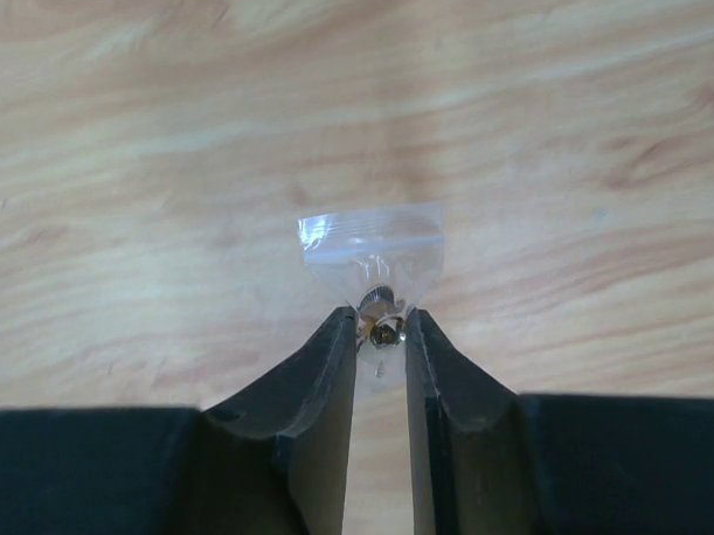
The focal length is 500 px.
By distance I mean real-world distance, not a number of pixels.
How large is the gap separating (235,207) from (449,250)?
0.089m

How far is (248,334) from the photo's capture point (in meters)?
0.226

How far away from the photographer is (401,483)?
9.58 inches

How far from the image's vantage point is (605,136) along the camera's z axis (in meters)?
0.182

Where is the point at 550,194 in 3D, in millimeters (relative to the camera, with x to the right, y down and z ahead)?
(76, -28, 191)

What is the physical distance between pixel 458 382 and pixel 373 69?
0.441ft

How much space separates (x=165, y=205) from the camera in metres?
0.210

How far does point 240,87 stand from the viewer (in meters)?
0.191

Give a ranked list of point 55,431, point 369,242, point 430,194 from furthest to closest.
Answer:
1. point 430,194
2. point 369,242
3. point 55,431

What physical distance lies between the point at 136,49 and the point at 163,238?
74 mm

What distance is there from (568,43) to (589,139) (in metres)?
0.035

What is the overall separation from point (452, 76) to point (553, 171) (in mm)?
52

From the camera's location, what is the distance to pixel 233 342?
0.228m

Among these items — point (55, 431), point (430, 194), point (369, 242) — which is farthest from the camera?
point (430, 194)

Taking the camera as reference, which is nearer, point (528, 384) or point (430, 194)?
point (430, 194)

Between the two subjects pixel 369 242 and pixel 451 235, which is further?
pixel 451 235

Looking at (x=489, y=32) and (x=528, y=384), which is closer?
(x=489, y=32)

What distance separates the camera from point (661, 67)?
0.566ft

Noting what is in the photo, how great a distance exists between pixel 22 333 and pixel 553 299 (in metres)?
0.240

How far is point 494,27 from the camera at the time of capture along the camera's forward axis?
175 mm

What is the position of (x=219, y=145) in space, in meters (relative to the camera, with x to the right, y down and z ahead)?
(-0.054, -0.048, 0.200)

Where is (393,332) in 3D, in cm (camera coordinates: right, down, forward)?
(1.2, 2.2, 16.8)

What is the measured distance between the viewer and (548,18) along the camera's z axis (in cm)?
17.2
